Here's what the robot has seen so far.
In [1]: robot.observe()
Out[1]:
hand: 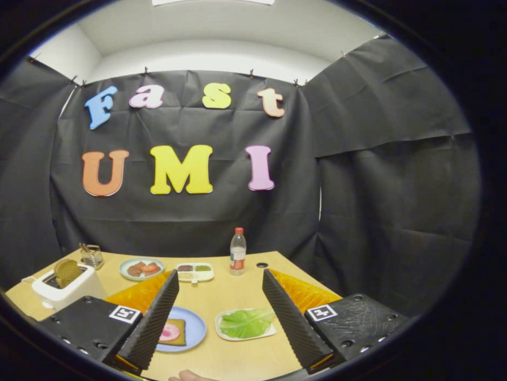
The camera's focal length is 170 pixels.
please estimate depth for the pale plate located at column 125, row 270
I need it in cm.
48.6
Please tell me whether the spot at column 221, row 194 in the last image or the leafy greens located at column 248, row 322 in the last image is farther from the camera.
spot at column 221, row 194 in the last image
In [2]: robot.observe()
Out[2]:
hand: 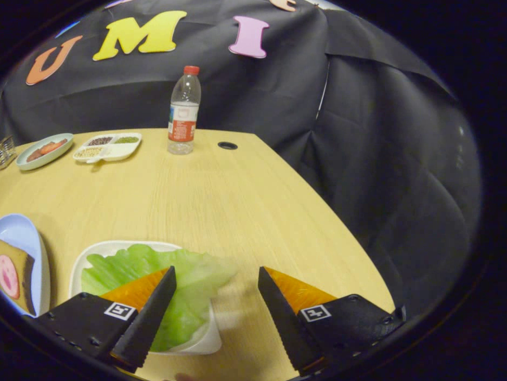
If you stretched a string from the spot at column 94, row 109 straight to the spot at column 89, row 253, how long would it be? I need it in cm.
67.5
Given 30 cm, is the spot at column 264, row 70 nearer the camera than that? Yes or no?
No
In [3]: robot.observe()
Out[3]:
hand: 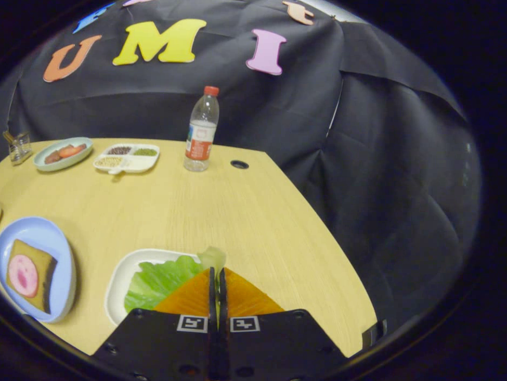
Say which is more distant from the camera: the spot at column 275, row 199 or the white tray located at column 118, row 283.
spot at column 275, row 199
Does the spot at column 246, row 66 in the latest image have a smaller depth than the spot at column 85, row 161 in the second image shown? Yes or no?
No
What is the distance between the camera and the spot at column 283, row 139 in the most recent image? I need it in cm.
80.7
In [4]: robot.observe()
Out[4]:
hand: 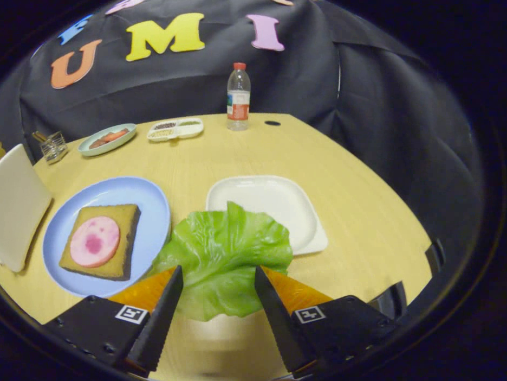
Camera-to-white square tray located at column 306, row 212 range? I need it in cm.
22.7
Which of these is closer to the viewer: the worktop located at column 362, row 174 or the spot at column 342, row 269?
spot at column 342, row 269
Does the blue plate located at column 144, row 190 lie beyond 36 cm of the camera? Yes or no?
No
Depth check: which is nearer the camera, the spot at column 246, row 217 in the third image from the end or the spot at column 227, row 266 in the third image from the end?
spot at column 227, row 266 in the third image from the end
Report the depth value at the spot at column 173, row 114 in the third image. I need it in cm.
58.6
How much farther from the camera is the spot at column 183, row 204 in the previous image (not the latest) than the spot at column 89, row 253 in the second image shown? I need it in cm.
19.2
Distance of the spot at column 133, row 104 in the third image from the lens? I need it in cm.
48.4
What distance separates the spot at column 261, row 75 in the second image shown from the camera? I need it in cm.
60.1
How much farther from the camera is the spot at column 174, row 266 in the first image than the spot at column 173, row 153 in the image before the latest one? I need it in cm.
17.0
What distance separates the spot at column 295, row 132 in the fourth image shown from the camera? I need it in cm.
51.0
